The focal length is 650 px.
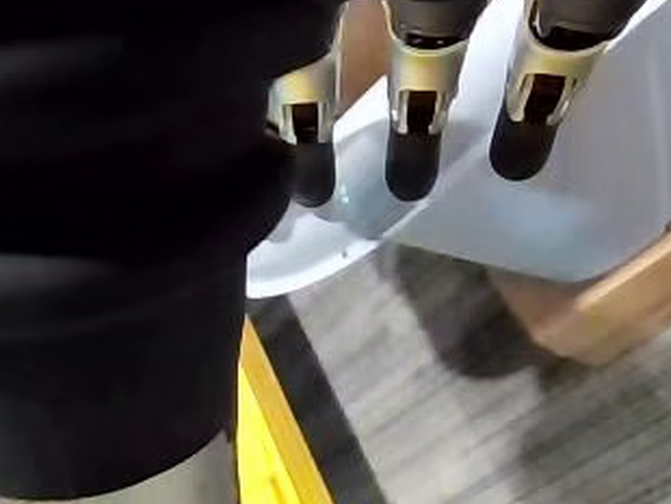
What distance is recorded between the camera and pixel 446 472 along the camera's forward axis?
648mm

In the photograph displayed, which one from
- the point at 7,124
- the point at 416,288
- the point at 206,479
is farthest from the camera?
the point at 416,288

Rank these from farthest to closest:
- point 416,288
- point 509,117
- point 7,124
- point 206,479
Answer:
1. point 416,288
2. point 509,117
3. point 206,479
4. point 7,124

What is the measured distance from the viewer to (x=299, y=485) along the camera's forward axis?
19.95 inches

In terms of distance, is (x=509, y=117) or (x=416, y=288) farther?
(x=416, y=288)

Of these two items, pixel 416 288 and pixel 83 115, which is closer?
pixel 83 115

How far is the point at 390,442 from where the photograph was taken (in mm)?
687

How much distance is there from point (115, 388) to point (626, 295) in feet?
1.474

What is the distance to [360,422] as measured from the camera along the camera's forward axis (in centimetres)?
71.2

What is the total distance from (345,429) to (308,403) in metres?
0.058

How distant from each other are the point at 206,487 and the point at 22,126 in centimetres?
4.0

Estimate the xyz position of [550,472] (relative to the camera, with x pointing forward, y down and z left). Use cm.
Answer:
(59.6, 20.5, -20.1)

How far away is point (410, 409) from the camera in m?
0.684

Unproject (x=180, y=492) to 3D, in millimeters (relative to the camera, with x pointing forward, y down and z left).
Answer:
(63, 24, 16)

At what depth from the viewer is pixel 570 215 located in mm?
309

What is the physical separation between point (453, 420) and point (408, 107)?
0.555m

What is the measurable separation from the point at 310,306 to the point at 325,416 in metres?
0.132

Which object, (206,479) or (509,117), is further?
(509,117)

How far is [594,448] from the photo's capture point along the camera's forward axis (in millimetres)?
582

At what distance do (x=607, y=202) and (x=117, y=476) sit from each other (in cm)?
30.1

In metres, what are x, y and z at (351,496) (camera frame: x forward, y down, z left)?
(0.697, 0.269, -0.019)

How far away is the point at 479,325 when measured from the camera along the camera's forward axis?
664mm

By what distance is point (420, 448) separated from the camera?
66.8cm
